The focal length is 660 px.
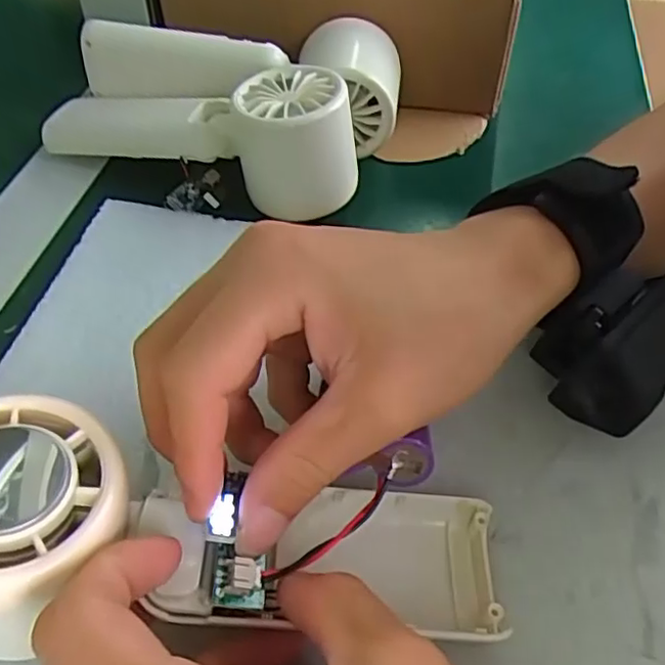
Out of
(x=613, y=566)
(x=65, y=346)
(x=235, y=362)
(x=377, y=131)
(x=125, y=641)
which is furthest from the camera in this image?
(x=377, y=131)

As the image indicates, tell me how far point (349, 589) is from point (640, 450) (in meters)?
0.13

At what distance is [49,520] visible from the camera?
0.534ft

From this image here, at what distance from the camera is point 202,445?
0.549 feet

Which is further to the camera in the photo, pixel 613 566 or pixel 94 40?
pixel 94 40

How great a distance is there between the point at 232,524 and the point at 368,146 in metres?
0.24

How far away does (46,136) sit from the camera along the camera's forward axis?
0.35 meters

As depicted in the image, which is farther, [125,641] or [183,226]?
[183,226]

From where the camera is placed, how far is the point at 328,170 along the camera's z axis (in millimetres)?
307

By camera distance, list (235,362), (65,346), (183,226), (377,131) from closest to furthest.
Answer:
(235,362) → (65,346) → (183,226) → (377,131)

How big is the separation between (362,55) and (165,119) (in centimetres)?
11.2

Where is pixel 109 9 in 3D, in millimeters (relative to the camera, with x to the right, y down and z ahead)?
(-125, -182, 371)

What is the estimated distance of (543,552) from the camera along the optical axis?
213 mm

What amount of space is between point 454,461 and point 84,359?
14.6 cm

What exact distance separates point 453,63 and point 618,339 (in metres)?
0.24

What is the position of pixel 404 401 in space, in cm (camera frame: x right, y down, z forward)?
(1.9, 1.9, 17.7)

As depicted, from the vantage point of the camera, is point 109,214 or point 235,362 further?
point 109,214

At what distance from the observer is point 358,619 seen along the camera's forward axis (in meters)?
0.15

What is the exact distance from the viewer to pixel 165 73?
0.35m

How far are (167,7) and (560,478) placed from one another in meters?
0.32

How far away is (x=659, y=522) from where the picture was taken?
220 millimetres

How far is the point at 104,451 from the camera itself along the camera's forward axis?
17.8 centimetres

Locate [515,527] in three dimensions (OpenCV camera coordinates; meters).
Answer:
(0.061, 0.065, 0.220)
